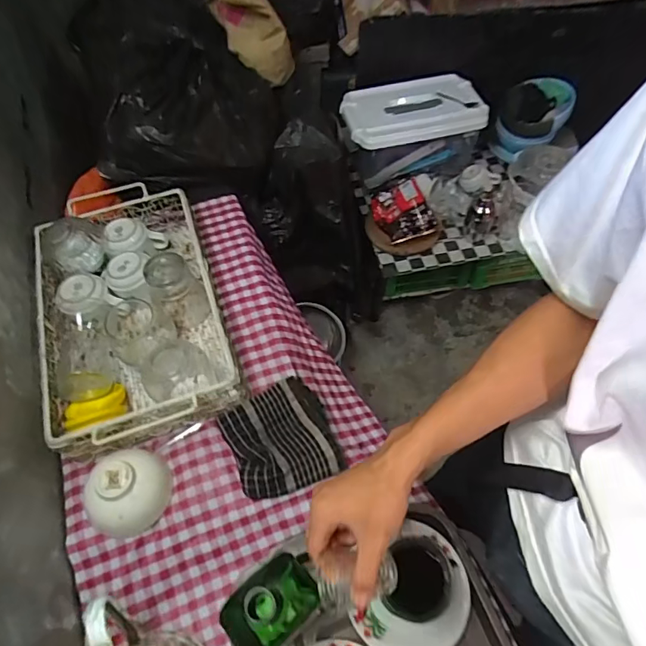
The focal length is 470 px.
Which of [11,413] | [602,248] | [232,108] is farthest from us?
[232,108]

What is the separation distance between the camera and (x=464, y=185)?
4.296 feet

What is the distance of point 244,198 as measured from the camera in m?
0.965

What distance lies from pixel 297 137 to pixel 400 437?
76.2cm

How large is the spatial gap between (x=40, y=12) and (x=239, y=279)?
41.89 inches

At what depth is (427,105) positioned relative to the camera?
51.26 inches

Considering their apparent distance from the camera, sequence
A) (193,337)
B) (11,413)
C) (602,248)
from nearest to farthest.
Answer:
(602,248), (11,413), (193,337)

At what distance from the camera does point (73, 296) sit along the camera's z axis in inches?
27.91

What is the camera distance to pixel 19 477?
536mm

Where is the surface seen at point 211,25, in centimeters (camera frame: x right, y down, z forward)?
(-22.0, -58.8, 92.1)

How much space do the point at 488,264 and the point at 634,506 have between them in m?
1.156

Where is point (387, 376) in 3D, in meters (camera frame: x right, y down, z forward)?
(0.207, 0.170, 1.488)

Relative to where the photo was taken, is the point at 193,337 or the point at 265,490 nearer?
the point at 265,490

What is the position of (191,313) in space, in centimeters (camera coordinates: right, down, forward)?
(-21.4, -1.5, 75.9)

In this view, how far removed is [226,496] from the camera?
0.618m

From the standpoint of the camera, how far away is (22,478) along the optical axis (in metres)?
0.541

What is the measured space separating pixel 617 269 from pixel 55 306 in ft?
2.424

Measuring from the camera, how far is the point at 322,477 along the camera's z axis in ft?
2.027

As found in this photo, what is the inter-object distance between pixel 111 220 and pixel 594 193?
0.722 m

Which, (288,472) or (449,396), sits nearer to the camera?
(449,396)

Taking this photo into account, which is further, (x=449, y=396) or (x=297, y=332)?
(x=297, y=332)

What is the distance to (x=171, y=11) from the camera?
82.4 cm

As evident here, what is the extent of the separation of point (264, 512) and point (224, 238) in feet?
1.557
